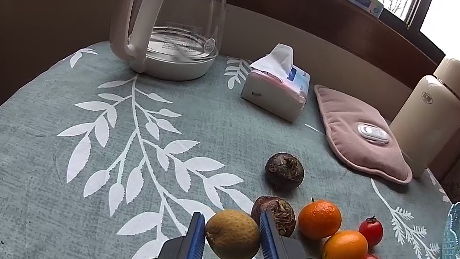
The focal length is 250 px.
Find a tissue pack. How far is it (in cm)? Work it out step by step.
Position in the image: (275, 85)
Endpoints: (250, 64), (307, 93)
Span in pixels = sqrt((307 - 250)^2 + (93 - 64)^2) = 64 px
True span: about 9.5 cm
Depth = focal length * true span / span in pixels = 250 * 9.5 / 64 = 37.1 cm
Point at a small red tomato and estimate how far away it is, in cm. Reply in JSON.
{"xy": [371, 228], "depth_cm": 21.9}
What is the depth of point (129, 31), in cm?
31.1
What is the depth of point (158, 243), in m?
0.16
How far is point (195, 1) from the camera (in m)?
0.30
